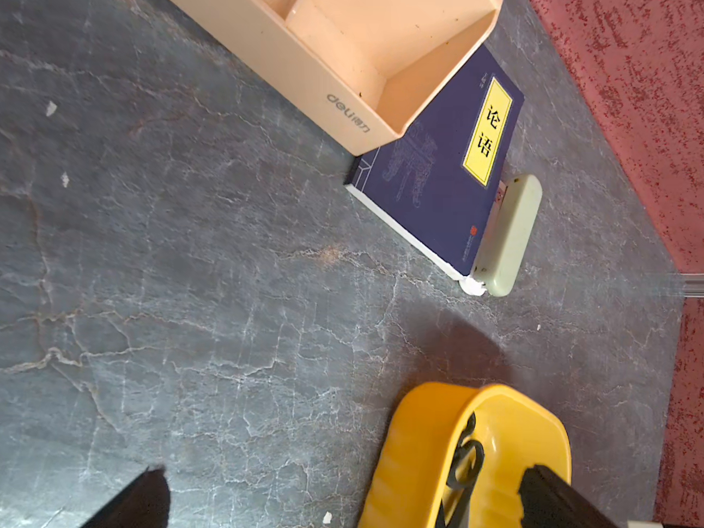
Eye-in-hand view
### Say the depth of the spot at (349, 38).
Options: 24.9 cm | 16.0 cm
24.9 cm

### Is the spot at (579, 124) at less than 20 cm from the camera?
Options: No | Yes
No

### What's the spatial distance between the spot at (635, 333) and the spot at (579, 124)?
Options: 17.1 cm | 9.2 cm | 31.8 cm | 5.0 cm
31.8 cm

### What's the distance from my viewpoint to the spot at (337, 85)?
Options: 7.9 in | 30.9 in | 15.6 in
7.9 in

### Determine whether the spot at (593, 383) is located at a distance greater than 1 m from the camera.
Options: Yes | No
No

